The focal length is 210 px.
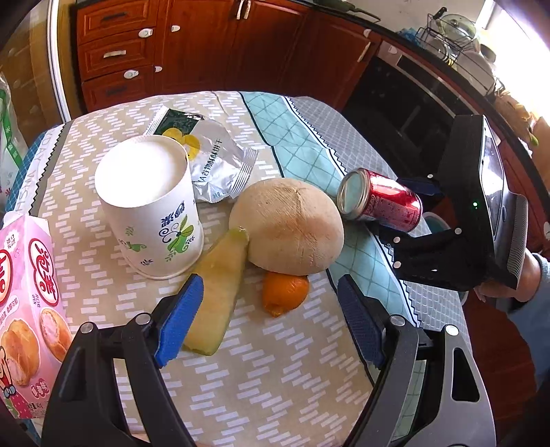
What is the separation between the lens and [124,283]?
12.5cm

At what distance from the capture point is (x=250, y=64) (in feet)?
3.048

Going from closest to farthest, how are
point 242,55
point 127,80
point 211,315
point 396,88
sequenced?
point 211,315 < point 396,88 < point 127,80 < point 242,55

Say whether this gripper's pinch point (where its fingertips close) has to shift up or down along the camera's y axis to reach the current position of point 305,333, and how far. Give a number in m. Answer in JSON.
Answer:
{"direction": "down", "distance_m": 0.050}

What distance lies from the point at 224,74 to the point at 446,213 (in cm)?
122.2

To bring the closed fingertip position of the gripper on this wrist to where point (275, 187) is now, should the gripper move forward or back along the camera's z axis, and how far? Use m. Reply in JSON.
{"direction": "forward", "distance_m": 0.028}

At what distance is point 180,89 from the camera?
2.982 ft

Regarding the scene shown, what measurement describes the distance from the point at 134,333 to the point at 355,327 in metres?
0.095

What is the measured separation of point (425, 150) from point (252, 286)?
0.742 meters

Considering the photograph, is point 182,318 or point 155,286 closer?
point 182,318

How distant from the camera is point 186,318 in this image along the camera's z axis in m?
0.087

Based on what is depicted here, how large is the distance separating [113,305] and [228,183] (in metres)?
0.146

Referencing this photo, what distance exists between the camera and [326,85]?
865 millimetres

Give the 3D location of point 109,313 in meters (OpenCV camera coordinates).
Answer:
(-0.116, 0.066, 0.111)

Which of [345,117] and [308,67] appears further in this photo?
[308,67]

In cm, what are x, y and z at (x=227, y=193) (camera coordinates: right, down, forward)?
(-3.7, -2.7, 18.6)

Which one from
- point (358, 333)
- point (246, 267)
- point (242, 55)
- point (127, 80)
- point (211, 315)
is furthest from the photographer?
point (242, 55)

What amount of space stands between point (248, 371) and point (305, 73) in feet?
4.241

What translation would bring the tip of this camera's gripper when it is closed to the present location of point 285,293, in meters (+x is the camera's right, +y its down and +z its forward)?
(0.012, 0.014, 0.009)

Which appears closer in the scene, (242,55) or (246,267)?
(246,267)

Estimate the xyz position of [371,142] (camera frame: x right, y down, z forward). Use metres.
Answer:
(0.431, -0.338, 0.763)

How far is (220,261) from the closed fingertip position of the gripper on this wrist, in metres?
0.034

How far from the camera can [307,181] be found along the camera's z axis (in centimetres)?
22.6

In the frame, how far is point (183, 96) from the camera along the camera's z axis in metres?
0.245

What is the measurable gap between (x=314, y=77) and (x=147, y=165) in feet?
3.814

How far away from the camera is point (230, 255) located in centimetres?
13.8

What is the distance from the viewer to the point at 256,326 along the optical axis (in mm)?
139
